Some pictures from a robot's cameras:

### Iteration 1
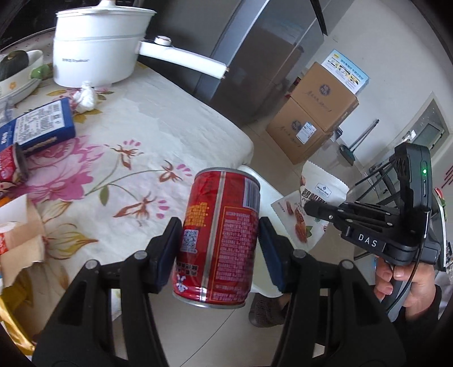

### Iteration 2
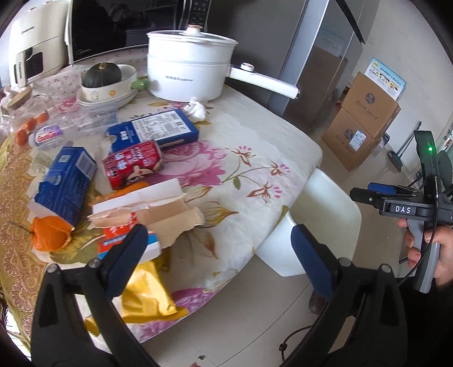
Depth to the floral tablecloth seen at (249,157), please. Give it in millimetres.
326 millimetres.

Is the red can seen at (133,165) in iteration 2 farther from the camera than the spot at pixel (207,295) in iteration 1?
Yep.

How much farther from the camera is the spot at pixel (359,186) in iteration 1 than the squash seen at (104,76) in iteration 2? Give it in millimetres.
1332 millimetres.

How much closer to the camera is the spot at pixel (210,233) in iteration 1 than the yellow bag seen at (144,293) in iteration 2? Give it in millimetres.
44 millimetres.

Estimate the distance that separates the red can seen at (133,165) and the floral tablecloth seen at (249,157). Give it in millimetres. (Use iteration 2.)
207 millimetres.

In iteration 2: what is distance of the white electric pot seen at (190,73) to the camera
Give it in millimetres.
332 millimetres.

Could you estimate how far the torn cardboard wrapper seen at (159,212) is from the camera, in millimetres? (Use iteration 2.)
196 millimetres.

